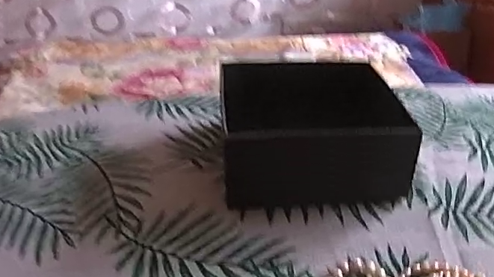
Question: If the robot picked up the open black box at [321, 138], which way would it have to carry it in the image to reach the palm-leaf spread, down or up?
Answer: down

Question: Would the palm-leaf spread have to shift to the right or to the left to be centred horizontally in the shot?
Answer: right

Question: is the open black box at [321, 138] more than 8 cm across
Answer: yes

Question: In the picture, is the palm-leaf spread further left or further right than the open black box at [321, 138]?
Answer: left

